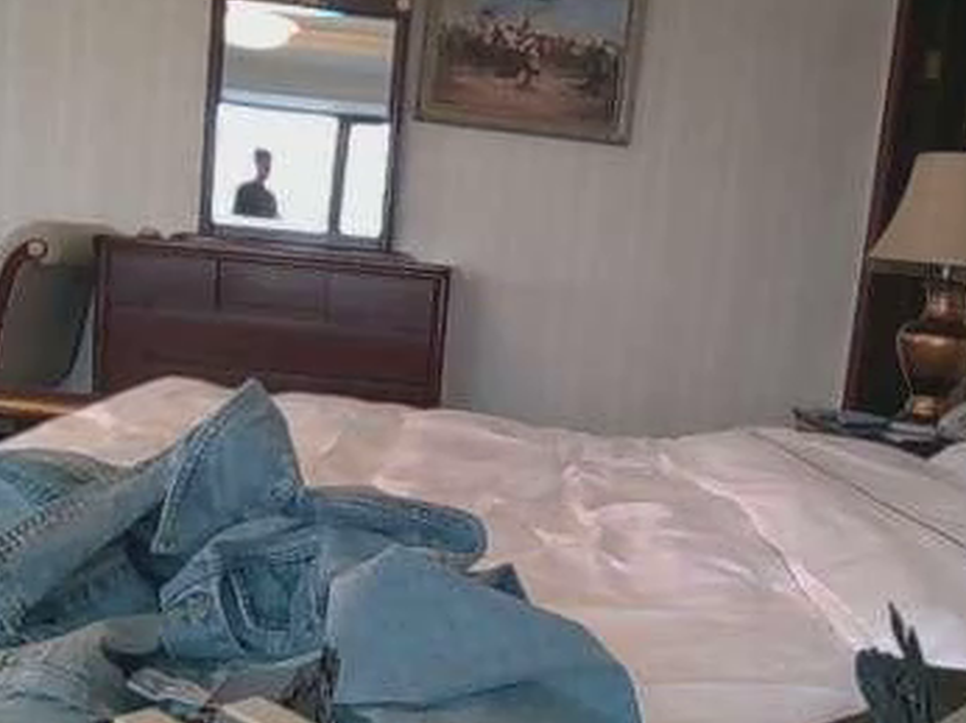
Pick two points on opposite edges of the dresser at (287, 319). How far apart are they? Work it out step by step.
Actual size ≈ 113.4 cm
Endpoints: (99, 313), (445, 325)
Apparent size = √((445 − 99)² + (325 − 313)²) = 346 px
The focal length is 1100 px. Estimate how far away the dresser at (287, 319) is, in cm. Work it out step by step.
Distance = focal length × actual size ÷ apparent size = 1100 × 113.4 ÷ 346 = 360.5 cm
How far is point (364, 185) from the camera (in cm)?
403.5
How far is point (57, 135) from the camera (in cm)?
393.8
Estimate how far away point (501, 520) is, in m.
1.36
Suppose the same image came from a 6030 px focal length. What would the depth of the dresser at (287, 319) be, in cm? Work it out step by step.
Distance = focal length × actual size ÷ apparent size = 6030 × 113.4 ÷ 346 = 1976.3 cm
